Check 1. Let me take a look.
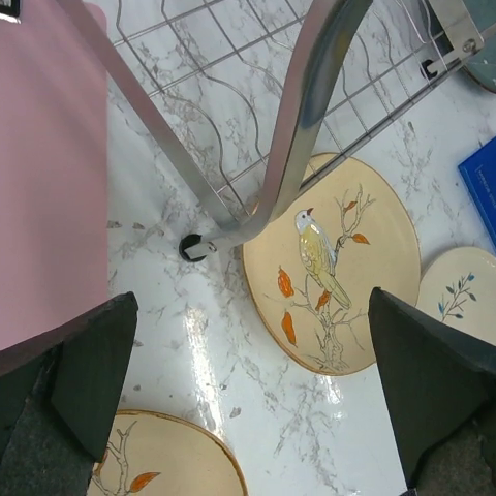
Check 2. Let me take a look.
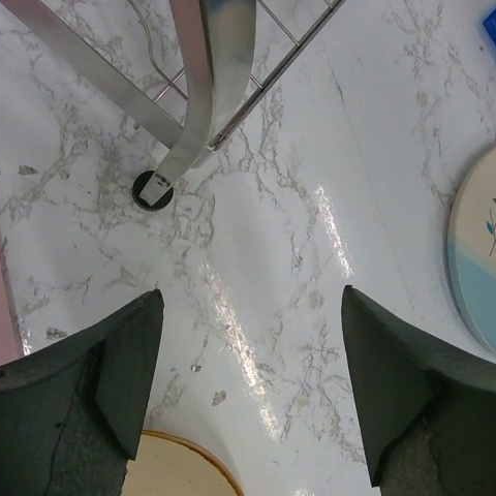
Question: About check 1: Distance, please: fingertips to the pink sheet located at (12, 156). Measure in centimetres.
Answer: 22.7 centimeters

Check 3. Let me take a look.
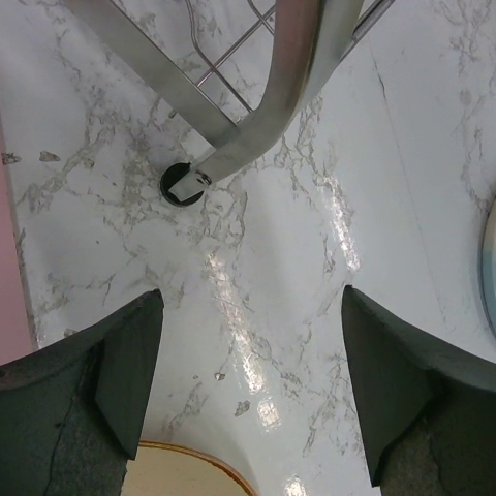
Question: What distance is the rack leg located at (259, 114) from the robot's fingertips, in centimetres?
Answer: 7.1 centimeters

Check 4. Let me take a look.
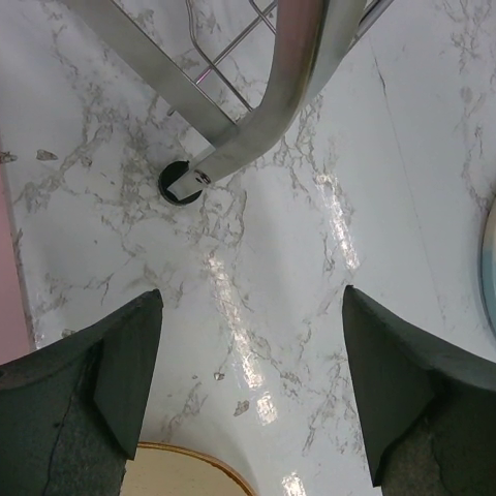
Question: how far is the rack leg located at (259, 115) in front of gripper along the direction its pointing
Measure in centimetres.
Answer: 0.8 centimeters

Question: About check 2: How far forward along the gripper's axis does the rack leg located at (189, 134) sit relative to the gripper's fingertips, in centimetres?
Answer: 2.9 centimeters

